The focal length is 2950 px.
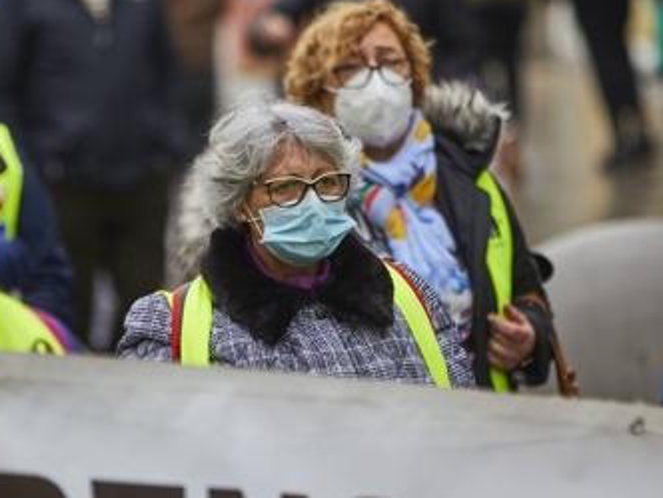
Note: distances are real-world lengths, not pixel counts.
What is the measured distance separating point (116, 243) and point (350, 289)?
5.56 meters

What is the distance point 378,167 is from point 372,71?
0.77 ft

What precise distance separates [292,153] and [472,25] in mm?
6053

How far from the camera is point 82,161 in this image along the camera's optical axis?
1060 centimetres

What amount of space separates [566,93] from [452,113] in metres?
14.1

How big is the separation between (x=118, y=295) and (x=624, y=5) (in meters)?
5.37

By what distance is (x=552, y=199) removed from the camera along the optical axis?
15.1 m

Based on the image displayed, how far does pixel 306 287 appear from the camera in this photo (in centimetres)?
570

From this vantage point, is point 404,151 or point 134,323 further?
point 404,151

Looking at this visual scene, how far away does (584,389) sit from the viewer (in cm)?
929

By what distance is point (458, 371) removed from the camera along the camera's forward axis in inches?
226

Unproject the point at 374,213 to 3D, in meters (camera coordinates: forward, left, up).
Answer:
(6.84, -0.10, 0.08)

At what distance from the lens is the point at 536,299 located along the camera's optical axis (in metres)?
6.86

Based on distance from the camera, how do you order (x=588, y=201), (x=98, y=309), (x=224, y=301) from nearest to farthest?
(x=224, y=301) → (x=98, y=309) → (x=588, y=201)

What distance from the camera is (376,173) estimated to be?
6.89 meters

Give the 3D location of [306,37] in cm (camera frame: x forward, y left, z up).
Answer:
(711, 6, 51)

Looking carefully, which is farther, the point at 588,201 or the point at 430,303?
the point at 588,201

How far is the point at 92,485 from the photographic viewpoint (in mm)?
4712

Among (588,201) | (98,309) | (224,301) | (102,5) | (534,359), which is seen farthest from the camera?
(588,201)

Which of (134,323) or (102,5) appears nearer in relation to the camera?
(134,323)

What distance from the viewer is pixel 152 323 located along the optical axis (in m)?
5.59

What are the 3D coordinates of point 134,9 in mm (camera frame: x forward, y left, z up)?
(10659, 711, 866)

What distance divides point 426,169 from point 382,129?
0.46 ft
